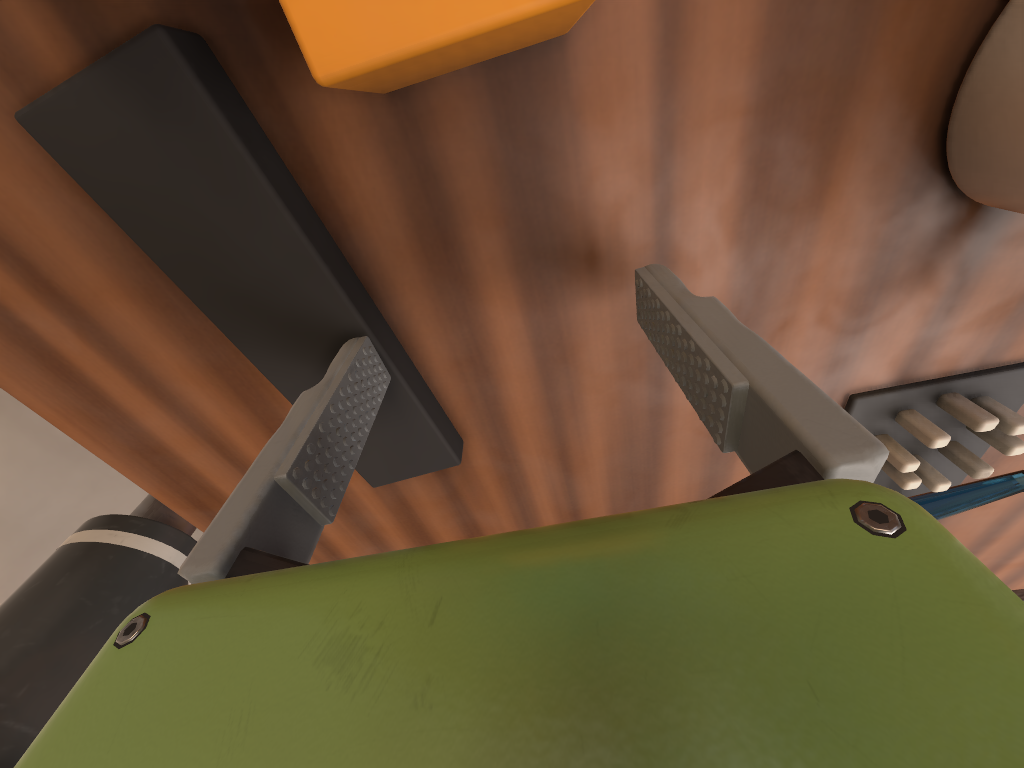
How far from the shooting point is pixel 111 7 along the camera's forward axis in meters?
0.102

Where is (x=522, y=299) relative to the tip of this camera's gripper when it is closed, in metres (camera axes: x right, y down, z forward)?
(0.008, -0.014, 0.012)

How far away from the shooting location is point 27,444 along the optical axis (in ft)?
3.316

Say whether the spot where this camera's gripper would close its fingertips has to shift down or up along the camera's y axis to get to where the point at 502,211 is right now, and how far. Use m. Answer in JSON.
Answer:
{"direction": "up", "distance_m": 0.042}

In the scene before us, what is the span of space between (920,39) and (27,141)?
28.2 cm

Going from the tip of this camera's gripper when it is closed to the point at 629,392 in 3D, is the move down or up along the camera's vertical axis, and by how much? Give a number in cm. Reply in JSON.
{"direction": "down", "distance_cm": 2.6}

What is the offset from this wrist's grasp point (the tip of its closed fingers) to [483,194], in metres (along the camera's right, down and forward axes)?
(-0.006, -0.046, -0.013)

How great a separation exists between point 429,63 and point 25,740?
1.588ft

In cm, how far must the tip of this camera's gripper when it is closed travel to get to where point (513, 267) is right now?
2.6

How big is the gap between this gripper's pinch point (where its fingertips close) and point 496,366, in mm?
35

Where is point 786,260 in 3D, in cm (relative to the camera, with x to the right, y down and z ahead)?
(11.2, -5.0, 14.9)

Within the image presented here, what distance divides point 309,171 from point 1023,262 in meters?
0.284

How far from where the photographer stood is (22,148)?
121 mm

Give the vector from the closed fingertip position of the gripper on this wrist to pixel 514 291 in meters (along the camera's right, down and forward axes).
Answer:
(0.005, -0.017, 0.010)

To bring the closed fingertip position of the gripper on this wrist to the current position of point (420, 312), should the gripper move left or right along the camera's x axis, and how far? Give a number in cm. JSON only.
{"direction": "left", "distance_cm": 3.6}

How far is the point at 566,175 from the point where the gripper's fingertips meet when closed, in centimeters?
5.9

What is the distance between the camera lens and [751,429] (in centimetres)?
7.9

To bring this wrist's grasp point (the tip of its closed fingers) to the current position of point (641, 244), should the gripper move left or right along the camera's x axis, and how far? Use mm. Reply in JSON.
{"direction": "right", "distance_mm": 55}

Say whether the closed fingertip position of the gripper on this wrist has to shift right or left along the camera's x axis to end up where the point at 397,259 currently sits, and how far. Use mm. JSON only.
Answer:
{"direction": "left", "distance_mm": 42}

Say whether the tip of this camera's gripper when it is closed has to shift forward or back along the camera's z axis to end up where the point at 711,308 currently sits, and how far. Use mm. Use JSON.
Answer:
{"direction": "back", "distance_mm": 46}
